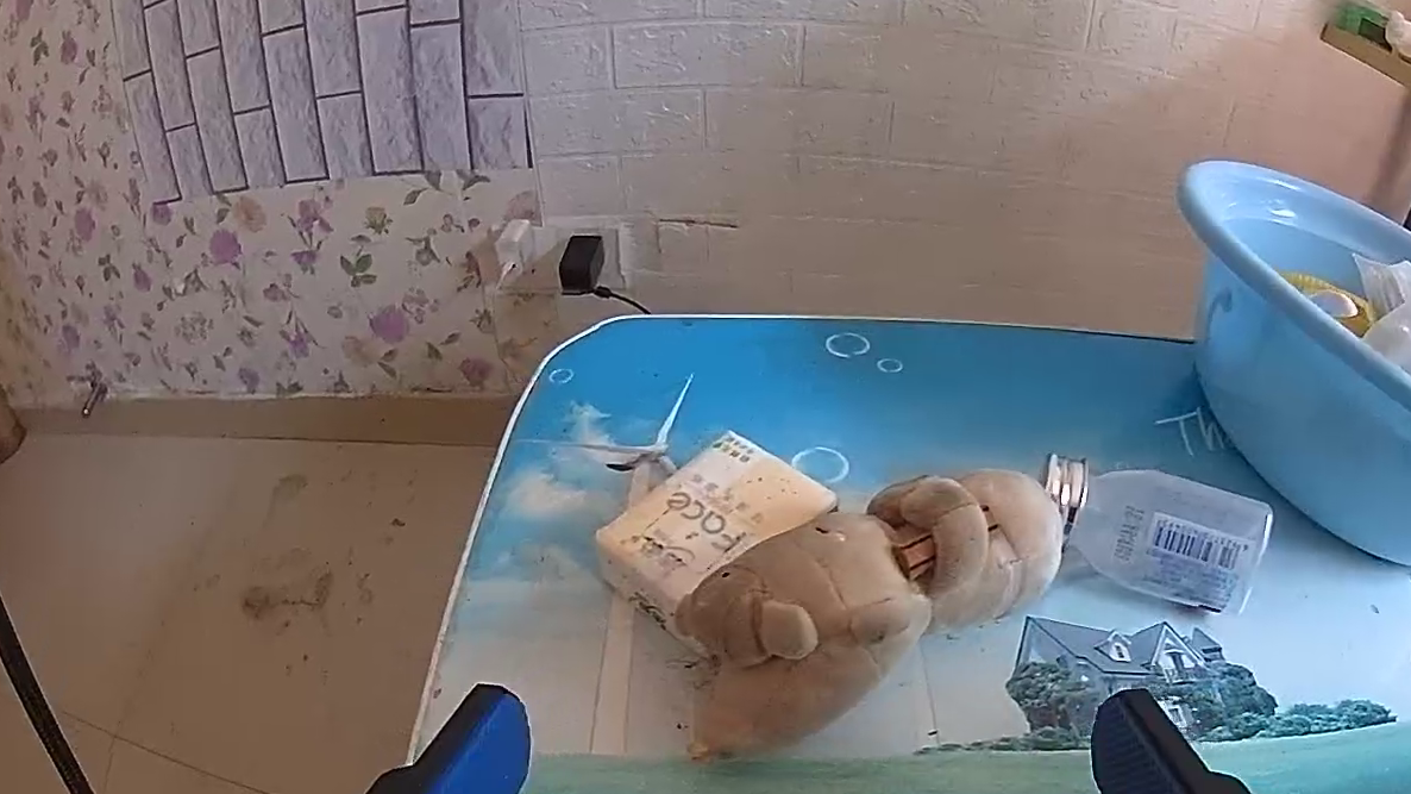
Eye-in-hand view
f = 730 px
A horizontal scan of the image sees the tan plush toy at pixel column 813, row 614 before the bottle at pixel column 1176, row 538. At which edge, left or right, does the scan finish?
right

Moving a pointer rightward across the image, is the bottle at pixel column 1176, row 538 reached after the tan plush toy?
yes

